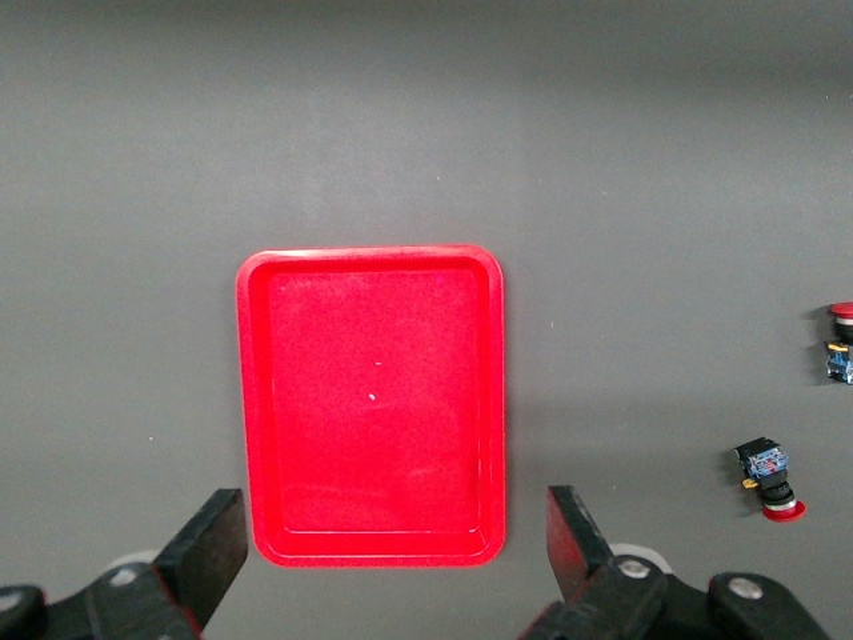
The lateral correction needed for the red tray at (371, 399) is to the left.
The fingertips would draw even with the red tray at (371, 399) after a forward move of 15.0 in.
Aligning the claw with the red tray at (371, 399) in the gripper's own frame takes 2.1 in to the left and 1.9 in down.
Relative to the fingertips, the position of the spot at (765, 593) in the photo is lower.
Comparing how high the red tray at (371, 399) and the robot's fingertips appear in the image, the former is higher.
